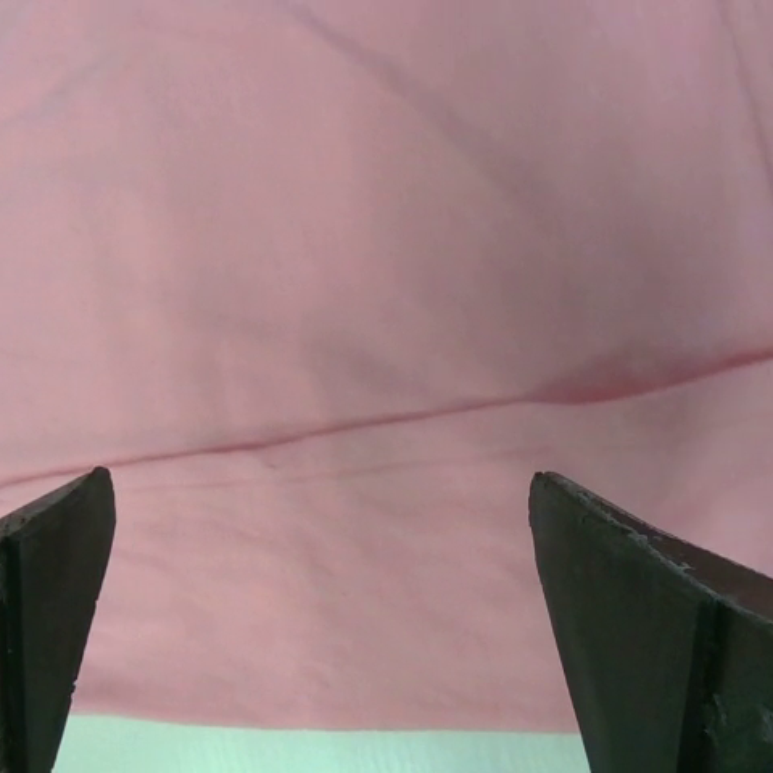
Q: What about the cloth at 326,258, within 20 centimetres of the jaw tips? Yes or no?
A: yes
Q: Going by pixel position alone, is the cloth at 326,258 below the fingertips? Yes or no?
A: no
